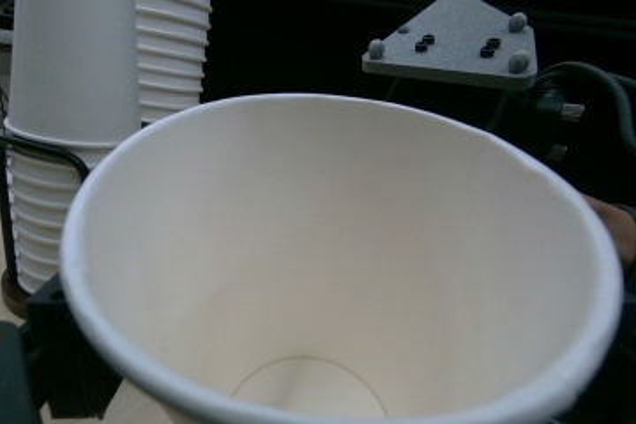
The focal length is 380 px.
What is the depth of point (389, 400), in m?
0.154
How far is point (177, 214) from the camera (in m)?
0.104
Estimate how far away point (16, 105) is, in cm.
23.4
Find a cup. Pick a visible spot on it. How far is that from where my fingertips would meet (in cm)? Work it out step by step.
Where the fingertips would meet: pixel (308, 237), depth: about 11.4 cm
Cup: pixel (343, 264), depth: about 15.7 cm
Ahead = object depth - fingertip depth = 15.7 - 11.4 = 4.3 cm
Right of the fingertips: about 1.8 cm
Down from the fingertips: about 1.4 cm
Distance = sqrt(ahead^2 + right^2 + down^2) = sqrt(4.3^2 + 1.8^2 + 1.4^2) = 4.9 cm
